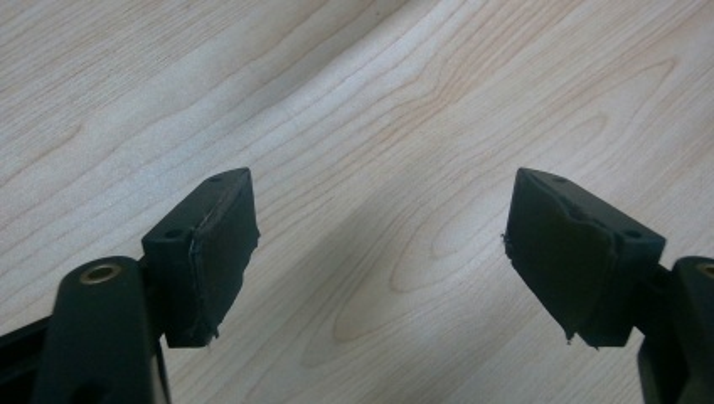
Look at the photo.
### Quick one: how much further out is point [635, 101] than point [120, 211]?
approximately 27 millimeters

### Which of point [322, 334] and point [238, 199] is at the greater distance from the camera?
point [322, 334]

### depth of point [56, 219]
approximately 140 millimeters

